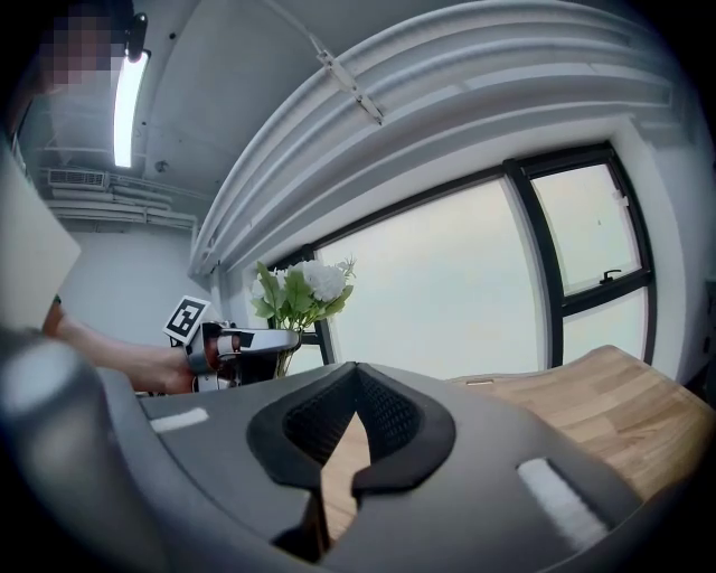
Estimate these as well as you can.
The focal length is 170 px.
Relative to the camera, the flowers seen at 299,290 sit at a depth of 21.3 centimetres.
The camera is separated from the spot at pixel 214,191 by 205.3 centimetres.
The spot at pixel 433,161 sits 73.1 centimetres from the camera.
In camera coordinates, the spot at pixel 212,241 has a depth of 147.9 centimetres.
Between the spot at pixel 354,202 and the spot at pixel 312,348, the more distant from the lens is the spot at pixel 312,348.
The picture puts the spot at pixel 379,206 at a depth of 112.4 centimetres.
